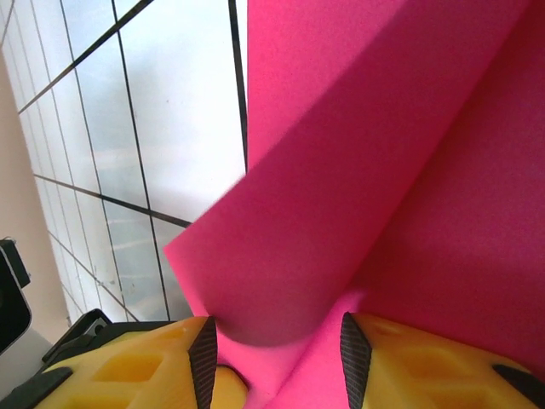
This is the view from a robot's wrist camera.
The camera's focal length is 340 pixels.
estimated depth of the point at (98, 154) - 250 mm.
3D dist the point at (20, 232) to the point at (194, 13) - 647 mm.
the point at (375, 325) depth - 80 mm.
